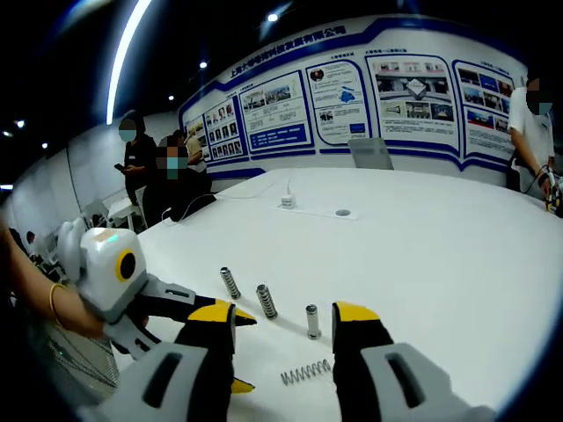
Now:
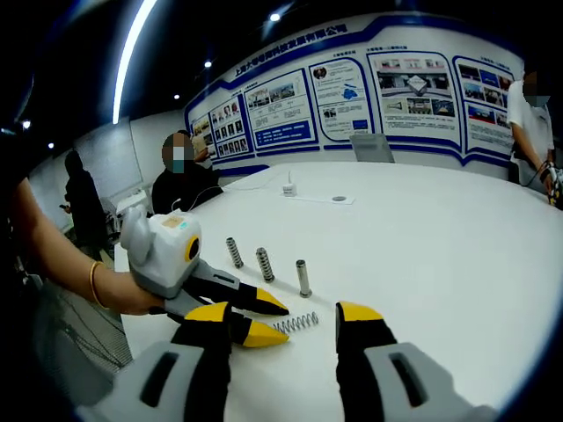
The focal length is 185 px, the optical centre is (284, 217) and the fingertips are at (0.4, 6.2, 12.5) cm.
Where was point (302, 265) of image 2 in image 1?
[313, 312]
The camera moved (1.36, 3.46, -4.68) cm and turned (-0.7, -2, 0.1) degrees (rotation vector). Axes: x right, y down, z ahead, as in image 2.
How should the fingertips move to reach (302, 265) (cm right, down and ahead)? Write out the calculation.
In image 1: (313, 312)
Lens distortion: too large to triangulate
Estimated depth ≈ 21.2 cm
Right of the camera ≈ 2.0 cm
Down from the camera ≈ 5.7 cm
Offset = (right, down, depth) - fingertips = (2.0, 5.7, 21.2) - (0.4, 6.2, 12.5) = (1.6, -0.5, 8.7) cm
Would closing now pinch that exact spot? no
